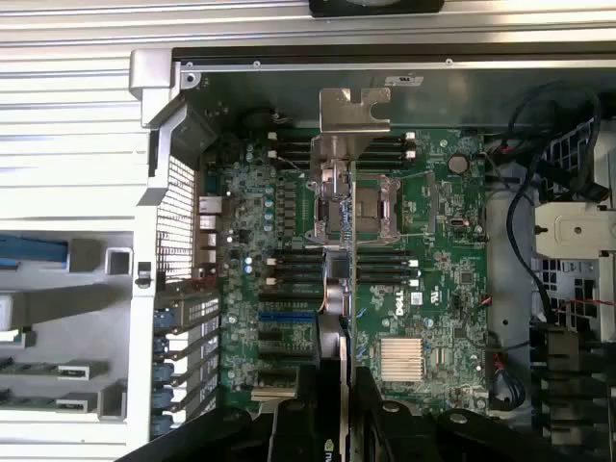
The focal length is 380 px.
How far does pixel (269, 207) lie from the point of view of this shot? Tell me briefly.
Pixel (269, 207) sits 41.5 centimetres from the camera.
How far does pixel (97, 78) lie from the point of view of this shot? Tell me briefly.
Pixel (97, 78) sits 47.0 centimetres from the camera.
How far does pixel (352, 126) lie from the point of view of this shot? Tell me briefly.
Pixel (352, 126) sits 12.1 centimetres from the camera.
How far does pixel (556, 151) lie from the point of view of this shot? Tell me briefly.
Pixel (556, 151) sits 37.4 centimetres from the camera.
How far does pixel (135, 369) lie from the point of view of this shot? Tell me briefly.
Pixel (135, 369) sits 26.0 centimetres from the camera.
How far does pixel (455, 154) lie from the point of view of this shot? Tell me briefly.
Pixel (455, 154) sits 40.2 centimetres from the camera.
